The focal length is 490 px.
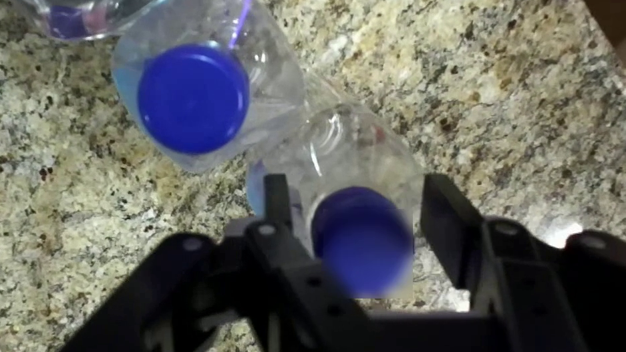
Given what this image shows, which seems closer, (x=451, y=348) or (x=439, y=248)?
(x=451, y=348)

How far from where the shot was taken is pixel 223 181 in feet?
1.053

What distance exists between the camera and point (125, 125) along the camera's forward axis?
0.303 meters

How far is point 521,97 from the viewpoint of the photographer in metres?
0.327

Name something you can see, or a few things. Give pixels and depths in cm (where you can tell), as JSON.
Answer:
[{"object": "blue cap", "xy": [362, 238], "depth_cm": 15.1}, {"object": "end bottle", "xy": [337, 142]}, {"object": "speckled counter", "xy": [7, 279], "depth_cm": 32.5}]

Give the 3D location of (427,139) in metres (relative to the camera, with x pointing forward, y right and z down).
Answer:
(0.328, 0.074, -0.024)

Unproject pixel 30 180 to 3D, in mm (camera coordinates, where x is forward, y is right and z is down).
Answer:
(306, -185, 3)

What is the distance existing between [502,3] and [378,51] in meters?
0.079

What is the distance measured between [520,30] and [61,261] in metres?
0.336

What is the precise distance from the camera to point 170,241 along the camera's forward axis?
116mm

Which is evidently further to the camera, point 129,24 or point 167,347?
point 129,24

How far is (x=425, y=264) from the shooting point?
35.6 centimetres

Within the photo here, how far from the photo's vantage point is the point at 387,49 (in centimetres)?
30.7

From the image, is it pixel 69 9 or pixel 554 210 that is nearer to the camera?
pixel 69 9

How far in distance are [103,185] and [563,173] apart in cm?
30.7

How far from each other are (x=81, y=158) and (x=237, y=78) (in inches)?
8.67

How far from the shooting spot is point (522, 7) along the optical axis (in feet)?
1.013

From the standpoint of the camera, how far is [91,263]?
328 mm
